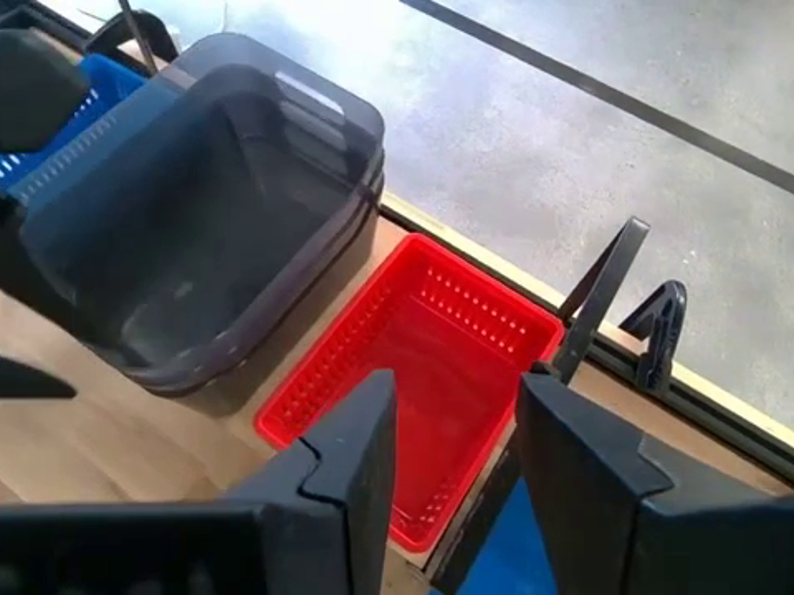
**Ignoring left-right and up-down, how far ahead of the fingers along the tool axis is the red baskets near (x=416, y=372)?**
about 238 millimetres

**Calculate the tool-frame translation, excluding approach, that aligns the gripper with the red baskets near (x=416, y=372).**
6 millimetres left / 123 millimetres down

